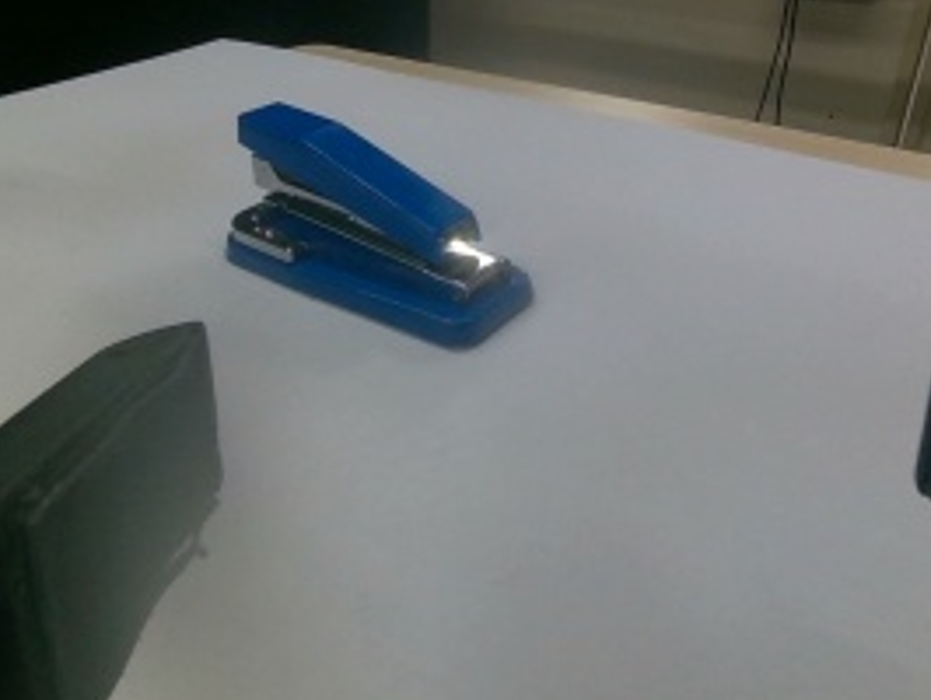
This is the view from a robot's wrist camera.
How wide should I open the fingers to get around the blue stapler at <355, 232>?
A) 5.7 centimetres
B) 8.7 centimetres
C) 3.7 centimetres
A
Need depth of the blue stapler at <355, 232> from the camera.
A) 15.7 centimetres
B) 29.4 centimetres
B
